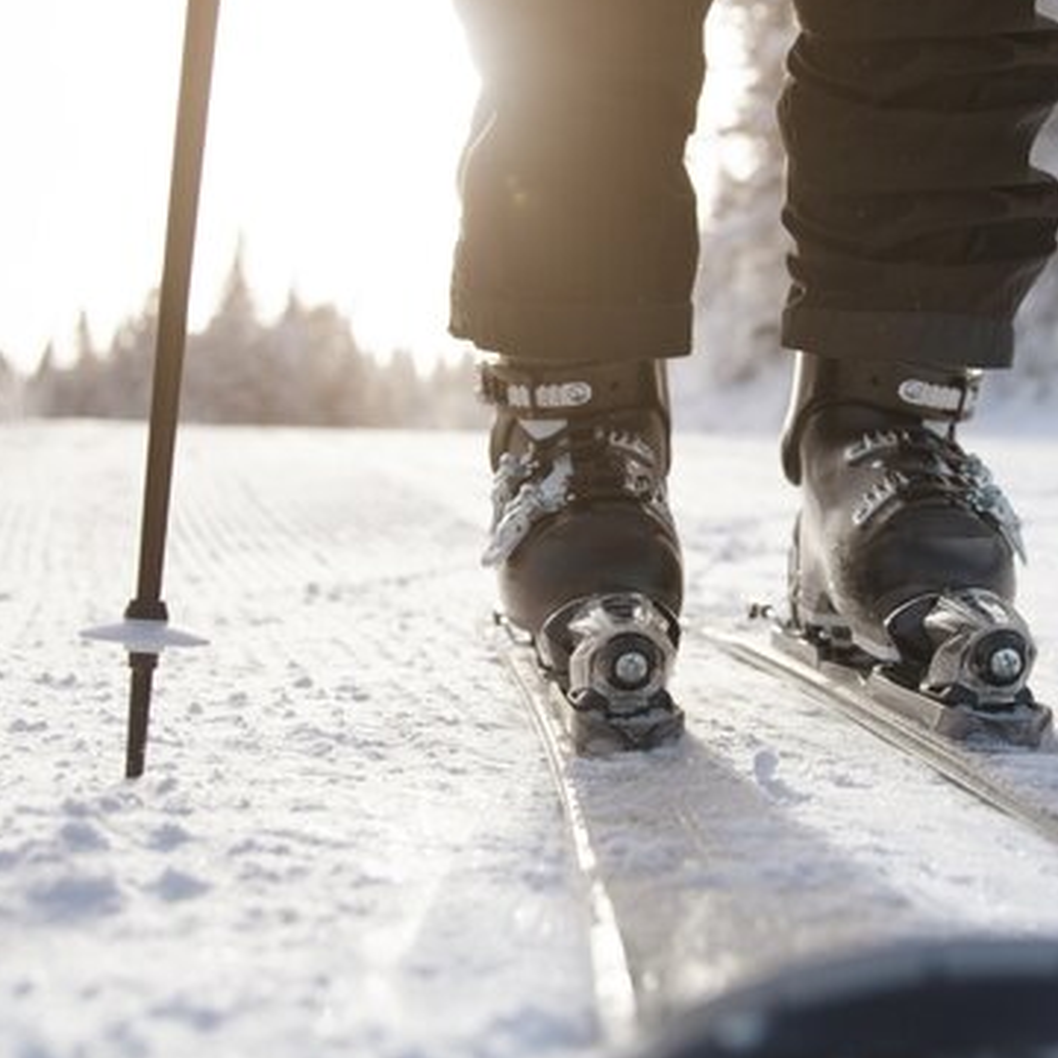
Input: I'd like to know the width of the black ski boot located at <589, 539>. [cm] Leave out the unit.
Output: 11.4
Input: How far is the snow pant cuff located at <574, 327> located from the black ski boot located at <589, 539> (cm)? Leave out the unit.
Output: 13.0
Input: Guess how far the black ski boot located at <589, 539> is from the lens. [cm] Leave out the unit.
Output: 100.9
Input: depth from camera for the snow pant cuff located at <574, 327>
[cm] Leave out the unit.
Output: 103.6
